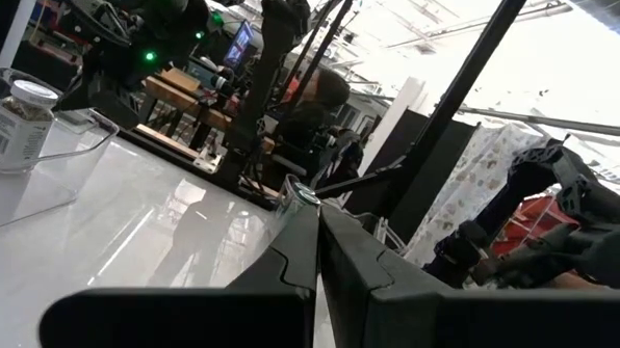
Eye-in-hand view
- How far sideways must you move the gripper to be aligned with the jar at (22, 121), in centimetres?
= 33.4 left
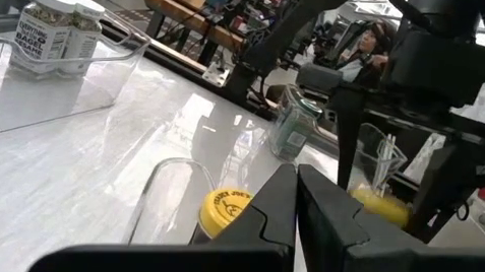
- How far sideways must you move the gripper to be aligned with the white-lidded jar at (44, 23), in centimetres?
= 28.8 left
